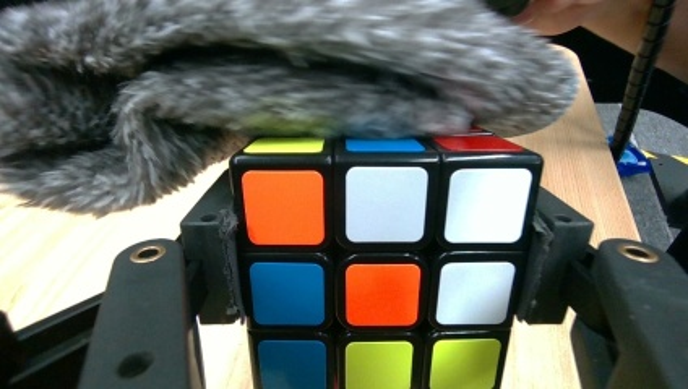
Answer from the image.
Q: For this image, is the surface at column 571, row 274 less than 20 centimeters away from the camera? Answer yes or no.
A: Yes.
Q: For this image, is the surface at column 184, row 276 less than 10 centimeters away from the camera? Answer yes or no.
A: Yes.
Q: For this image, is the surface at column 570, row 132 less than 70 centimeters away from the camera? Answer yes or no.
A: Yes.
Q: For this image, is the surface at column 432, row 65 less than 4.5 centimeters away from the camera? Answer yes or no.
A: No.
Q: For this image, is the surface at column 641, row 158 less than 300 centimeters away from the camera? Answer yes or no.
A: Yes.
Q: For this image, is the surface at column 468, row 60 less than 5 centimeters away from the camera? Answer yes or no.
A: No.
